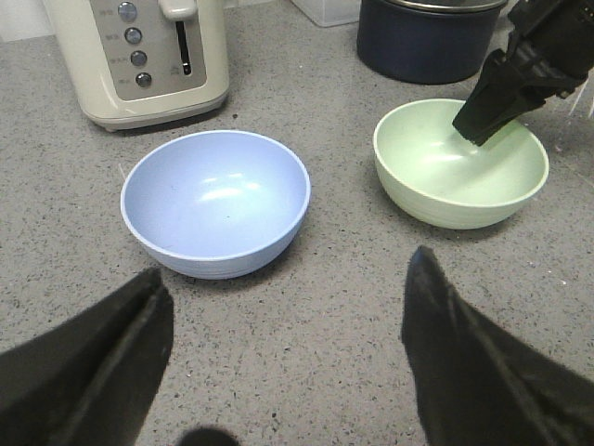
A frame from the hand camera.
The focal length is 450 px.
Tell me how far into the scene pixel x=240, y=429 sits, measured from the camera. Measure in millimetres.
265
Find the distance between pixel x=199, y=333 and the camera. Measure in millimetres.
308
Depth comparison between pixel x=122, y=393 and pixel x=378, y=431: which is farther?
pixel x=378, y=431
